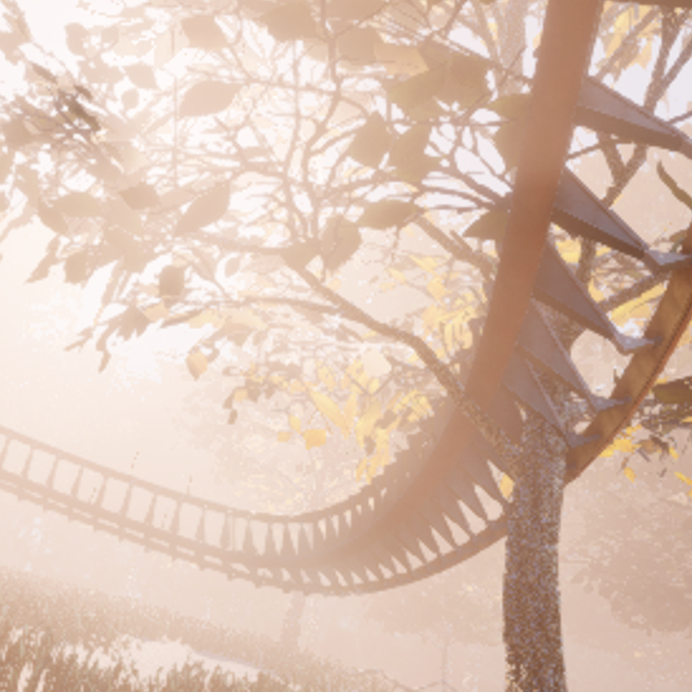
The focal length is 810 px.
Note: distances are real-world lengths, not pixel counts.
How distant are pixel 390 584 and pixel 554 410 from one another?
10.2m

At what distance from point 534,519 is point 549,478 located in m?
0.50

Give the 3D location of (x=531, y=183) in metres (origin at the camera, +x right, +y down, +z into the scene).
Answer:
(1.46, -1.32, 7.50)

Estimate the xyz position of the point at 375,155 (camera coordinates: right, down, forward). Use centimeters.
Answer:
(18, -166, 766)

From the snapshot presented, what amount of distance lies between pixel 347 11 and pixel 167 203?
289cm

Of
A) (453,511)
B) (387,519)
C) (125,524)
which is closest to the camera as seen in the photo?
(453,511)

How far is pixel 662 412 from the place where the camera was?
14176mm

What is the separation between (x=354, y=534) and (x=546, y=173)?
1288cm

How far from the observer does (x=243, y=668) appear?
34.3 meters

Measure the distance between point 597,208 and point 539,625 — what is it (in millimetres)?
4207

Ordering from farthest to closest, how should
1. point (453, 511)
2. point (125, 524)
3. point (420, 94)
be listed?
point (125, 524), point (453, 511), point (420, 94)

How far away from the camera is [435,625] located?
182ft

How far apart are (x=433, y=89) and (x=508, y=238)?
163 centimetres

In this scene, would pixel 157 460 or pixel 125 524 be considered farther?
pixel 157 460

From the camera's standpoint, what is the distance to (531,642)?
870 cm

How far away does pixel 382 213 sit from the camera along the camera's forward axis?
8.23 meters

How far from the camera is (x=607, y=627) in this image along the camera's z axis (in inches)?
2788

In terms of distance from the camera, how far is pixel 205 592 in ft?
221

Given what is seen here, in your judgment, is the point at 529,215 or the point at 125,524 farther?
the point at 125,524

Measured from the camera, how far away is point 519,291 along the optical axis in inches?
329

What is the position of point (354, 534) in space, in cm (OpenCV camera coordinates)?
(9, 441, 1882)

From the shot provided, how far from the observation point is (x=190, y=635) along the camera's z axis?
37.6 m

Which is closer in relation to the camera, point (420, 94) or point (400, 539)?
point (420, 94)
